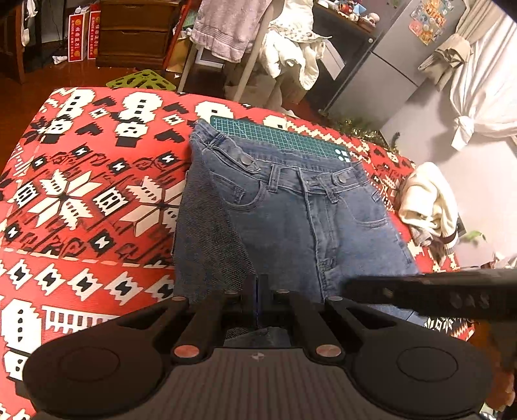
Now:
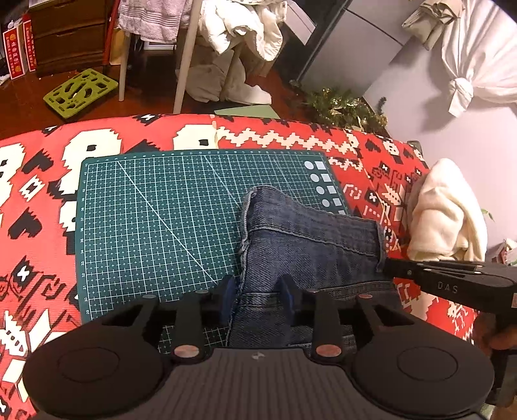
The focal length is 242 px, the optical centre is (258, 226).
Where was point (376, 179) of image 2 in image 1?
[380, 170]
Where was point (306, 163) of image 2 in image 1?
[336, 150]
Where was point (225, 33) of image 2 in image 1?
[278, 62]
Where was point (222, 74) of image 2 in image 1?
[265, 96]
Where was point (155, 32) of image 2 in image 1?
[225, 51]
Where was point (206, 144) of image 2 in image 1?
[281, 127]
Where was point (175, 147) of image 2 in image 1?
[264, 124]
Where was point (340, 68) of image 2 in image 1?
[362, 103]
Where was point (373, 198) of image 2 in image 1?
[376, 179]
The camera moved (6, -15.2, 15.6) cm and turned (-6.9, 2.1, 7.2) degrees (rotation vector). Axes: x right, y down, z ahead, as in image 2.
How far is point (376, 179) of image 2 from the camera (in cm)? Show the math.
In image 1: (380, 170)
Lens distortion: too large to triangulate
Estimated depth ≈ 34.6 cm
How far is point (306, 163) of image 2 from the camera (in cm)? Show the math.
In image 1: (336, 150)
Lens distortion: too large to triangulate
Estimated depth ≈ 29.7 cm
